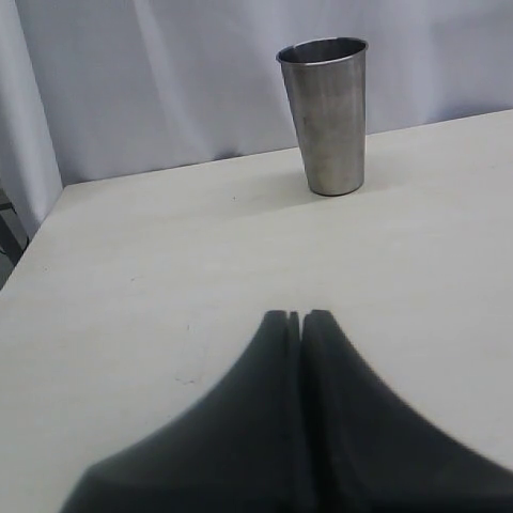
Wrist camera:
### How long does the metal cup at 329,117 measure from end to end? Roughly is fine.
around 163 millimeters

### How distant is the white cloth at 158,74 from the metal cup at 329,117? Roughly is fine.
around 237 millimeters

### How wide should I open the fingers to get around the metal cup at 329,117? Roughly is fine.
around 73 millimeters

